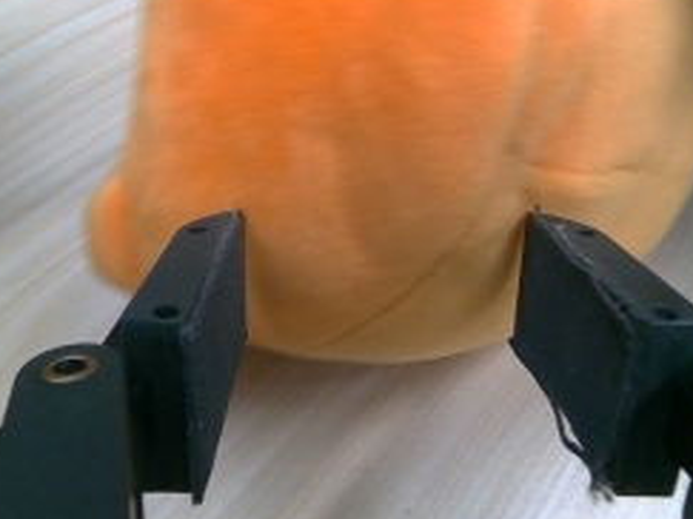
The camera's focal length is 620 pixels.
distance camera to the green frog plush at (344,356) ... Not visible
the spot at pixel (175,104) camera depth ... 10.5 cm
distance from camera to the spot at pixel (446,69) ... 10.8 cm
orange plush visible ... Yes
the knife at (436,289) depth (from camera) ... Not in view
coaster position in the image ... Not in view
